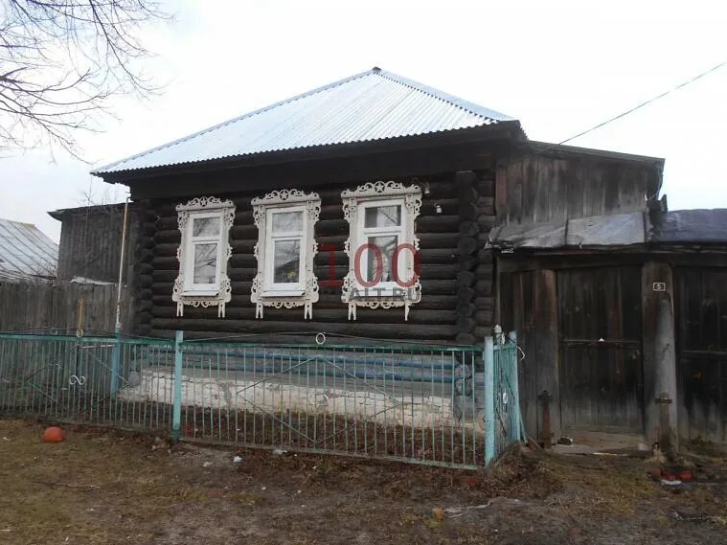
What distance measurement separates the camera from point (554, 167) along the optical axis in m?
7.44

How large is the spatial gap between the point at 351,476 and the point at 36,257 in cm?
1608

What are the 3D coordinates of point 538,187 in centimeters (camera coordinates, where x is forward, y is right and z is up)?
(748, 239, 116)

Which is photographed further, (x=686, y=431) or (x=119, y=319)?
(x=119, y=319)

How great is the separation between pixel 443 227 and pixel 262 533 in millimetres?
4735

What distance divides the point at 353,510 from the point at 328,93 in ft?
29.7

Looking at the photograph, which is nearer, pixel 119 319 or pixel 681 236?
pixel 681 236

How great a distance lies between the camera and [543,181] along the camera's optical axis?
746 centimetres

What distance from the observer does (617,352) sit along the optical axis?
681 centimetres

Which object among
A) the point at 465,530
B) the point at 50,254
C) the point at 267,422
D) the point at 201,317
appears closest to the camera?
the point at 465,530

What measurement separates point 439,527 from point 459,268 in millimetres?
3810

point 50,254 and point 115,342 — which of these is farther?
point 50,254

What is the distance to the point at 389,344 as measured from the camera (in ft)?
25.6

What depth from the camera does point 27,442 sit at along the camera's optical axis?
7.25m

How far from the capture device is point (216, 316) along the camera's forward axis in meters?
9.24

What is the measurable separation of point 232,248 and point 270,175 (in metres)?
1.38

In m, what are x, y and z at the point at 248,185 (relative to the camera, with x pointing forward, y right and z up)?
(9.07, -1.89, 1.43)

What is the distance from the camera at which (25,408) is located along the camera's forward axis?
333 inches

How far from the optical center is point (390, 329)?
310 inches

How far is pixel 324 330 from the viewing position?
8.28 meters

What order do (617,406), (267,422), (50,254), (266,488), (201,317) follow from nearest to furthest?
(266,488) → (617,406) → (267,422) → (201,317) → (50,254)

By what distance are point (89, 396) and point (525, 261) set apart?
7.18 metres

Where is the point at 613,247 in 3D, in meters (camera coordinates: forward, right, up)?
(6.41, 2.92, 0.29)
